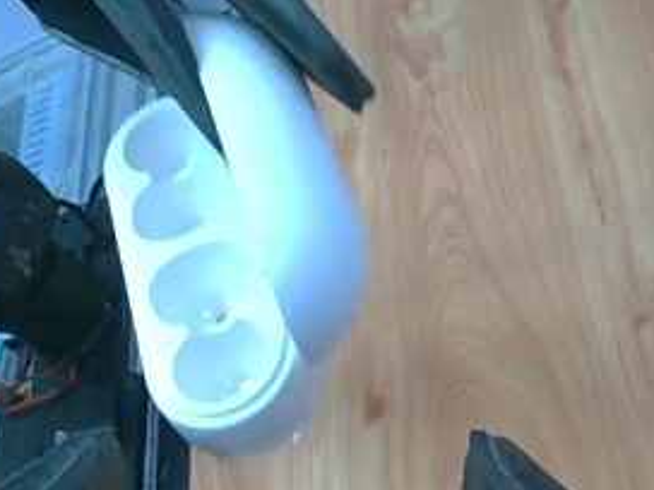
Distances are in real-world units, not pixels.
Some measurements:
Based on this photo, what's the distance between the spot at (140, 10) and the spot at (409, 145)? 48.1 cm
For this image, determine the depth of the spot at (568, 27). 61.7 cm
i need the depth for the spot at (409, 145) 62.8 cm
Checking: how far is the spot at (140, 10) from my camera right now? 15.3 cm
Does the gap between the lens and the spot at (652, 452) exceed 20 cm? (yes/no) yes
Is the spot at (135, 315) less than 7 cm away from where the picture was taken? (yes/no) no
